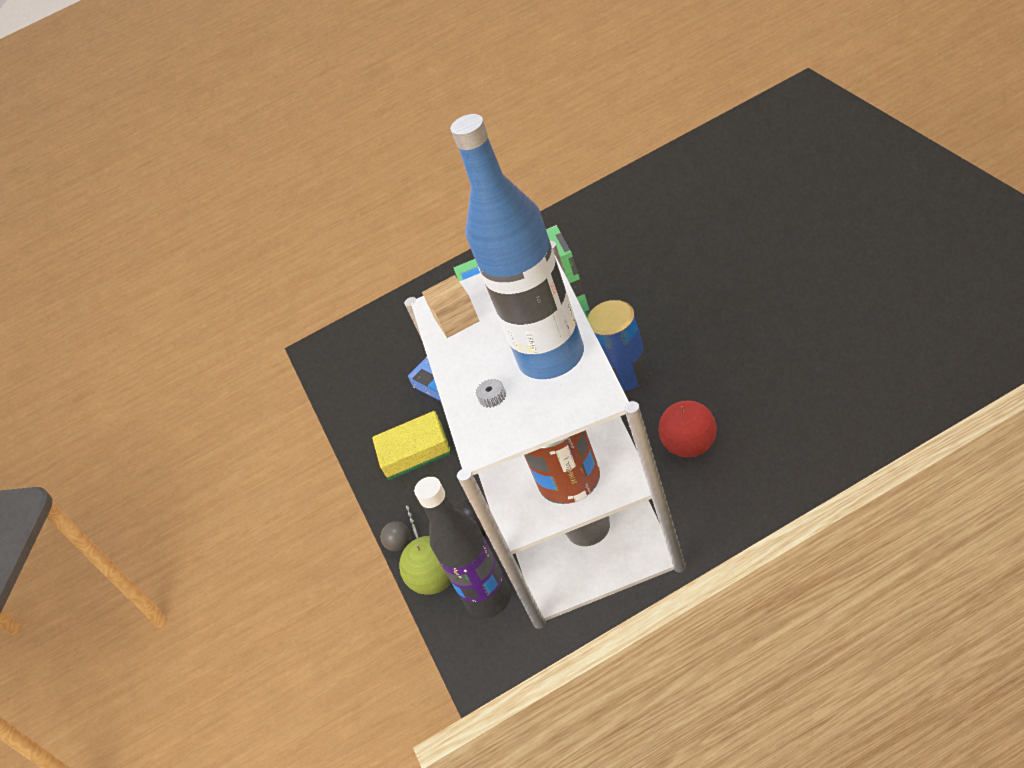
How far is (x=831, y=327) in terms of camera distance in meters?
1.471

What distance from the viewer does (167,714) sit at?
6.960 feet

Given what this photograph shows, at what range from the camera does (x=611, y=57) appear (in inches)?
131.47

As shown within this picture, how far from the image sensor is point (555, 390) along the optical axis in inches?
43.98

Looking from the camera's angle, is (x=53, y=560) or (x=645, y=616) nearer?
(x=645, y=616)

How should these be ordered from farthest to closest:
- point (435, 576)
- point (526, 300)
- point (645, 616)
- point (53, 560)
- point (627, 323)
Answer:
point (53, 560), point (627, 323), point (435, 576), point (526, 300), point (645, 616)

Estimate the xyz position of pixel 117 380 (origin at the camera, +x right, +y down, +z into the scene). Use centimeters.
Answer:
(-108.9, -1.0, 291.9)

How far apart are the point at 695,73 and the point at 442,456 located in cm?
203.9

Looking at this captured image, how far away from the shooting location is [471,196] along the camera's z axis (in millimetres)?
996

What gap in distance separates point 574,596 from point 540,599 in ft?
0.140

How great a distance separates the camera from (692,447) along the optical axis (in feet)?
4.418

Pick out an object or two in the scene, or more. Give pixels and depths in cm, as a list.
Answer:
- bottle [516,261]: 101.5 cm
- gear [490,393]: 112.1 cm

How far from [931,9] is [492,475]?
245.7cm

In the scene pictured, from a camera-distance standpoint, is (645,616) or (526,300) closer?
(645,616)

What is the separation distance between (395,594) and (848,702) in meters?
1.263

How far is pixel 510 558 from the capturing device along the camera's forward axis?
1174 mm

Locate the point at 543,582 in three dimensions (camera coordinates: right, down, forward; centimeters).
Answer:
(3.9, 24.6, 131.2)

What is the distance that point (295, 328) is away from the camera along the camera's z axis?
9.363 feet
